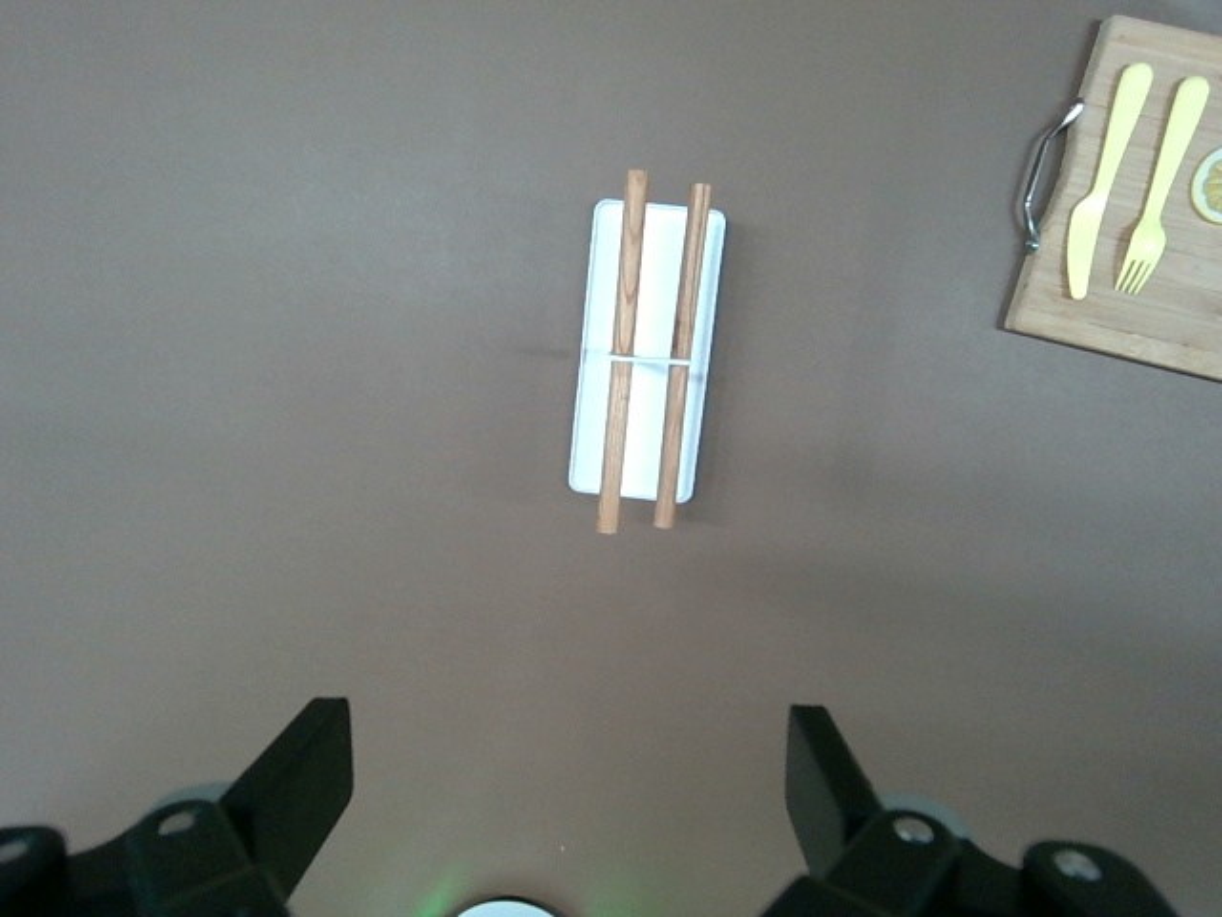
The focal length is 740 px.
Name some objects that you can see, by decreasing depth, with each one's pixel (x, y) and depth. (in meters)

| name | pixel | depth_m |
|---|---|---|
| white rectangular tray | [665, 224] | 0.597 |
| wooden cutting board | [1175, 321] | 0.586 |
| yellow fork | [1146, 245] | 0.572 |
| yellow knife | [1085, 218] | 0.571 |
| wooden stick | [699, 199] | 0.496 |
| wooden stick | [631, 249] | 0.482 |

